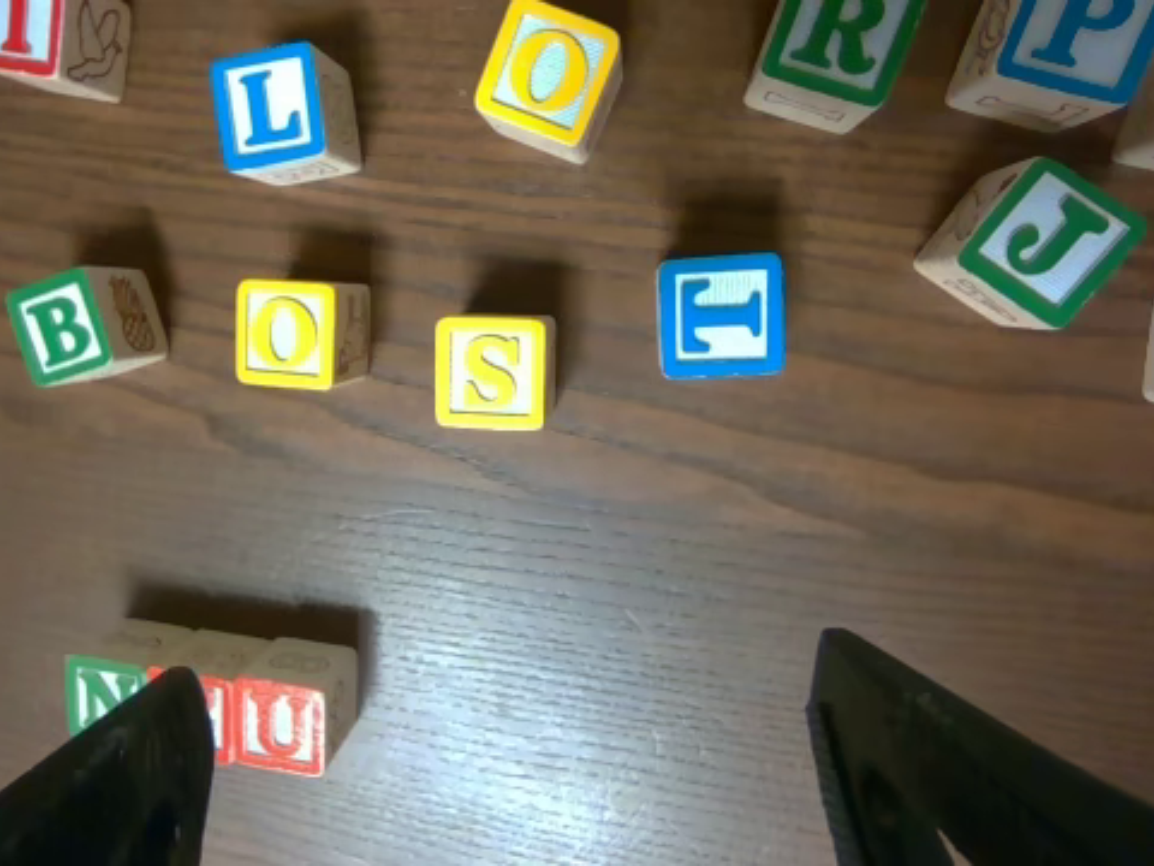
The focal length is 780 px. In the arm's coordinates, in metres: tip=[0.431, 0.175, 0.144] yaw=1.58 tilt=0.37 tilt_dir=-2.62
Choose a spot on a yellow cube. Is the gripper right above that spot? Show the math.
Yellow cube: pixel (496, 359)
Going straight down, the gripper lands at: (578, 489)
Offset right in the image: about -0.021 m
Offset up in the image: about 0.040 m
Image right, in the arm's axes = (cos(yaw), sin(yaw)) = (cos(1.58), sin(1.58)) = (-0.009, 1.000)
Image up, in the arm's axes = (-sin(yaw), cos(yaw)) = (-1.000, -0.009)
Move = offset right * image right + offset up * image up = -0.021 * (-0.009, 1.000) + 0.040 * (-1.000, -0.009) = (-0.040, -0.021) m
Goal = tip + move = (0.431, 0.175) + (-0.040, -0.021) = (0.391, 0.154) m
Length of the move = sqrt((-0.040)^2 + (-0.021)^2) = 0.045 m
Lined up (within 0.02 m)? 0.045 >= 0.02, so no
